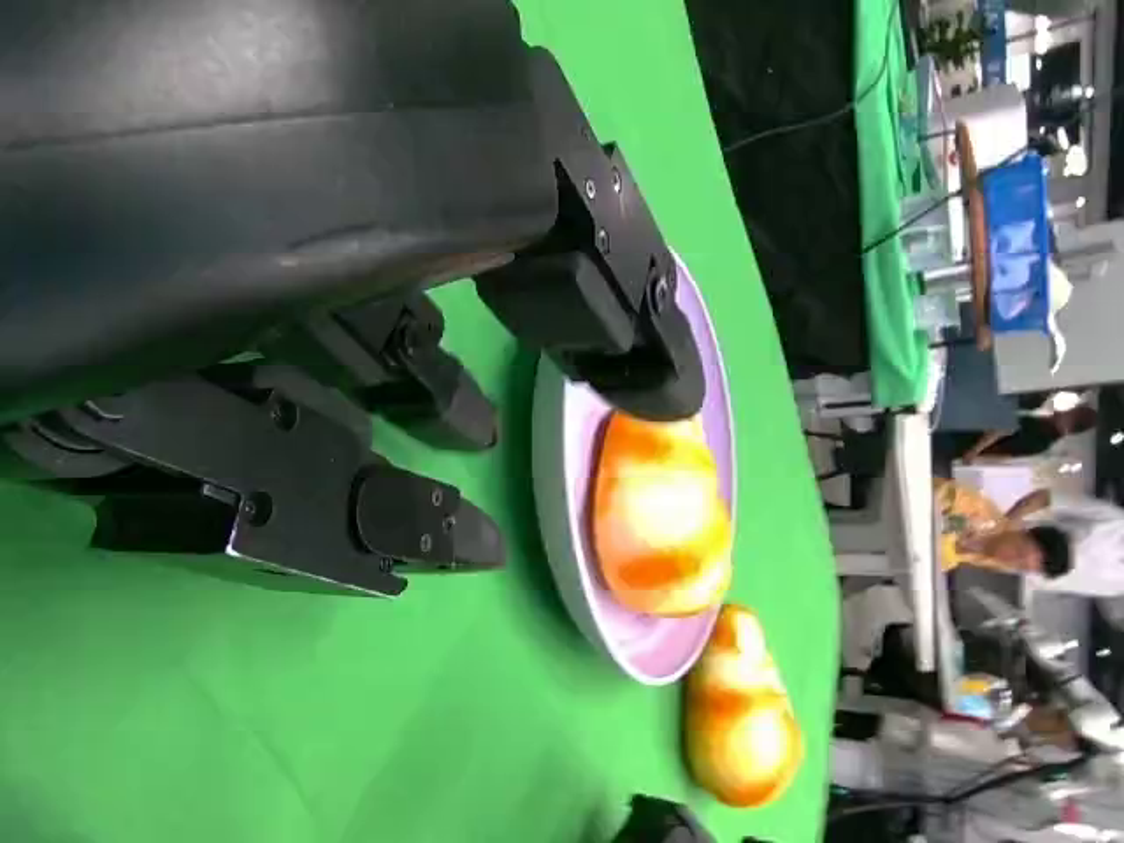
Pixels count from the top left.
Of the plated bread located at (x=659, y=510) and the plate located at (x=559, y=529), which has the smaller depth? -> Should be the plate.
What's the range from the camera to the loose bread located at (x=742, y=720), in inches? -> The loose bread located at (x=742, y=720) sits about 13.6 inches away.
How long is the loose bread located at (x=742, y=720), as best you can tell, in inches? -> My estimate is 4.0 inches.
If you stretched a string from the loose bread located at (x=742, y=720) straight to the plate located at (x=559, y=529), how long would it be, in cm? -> Roughly 18.5 centimeters.
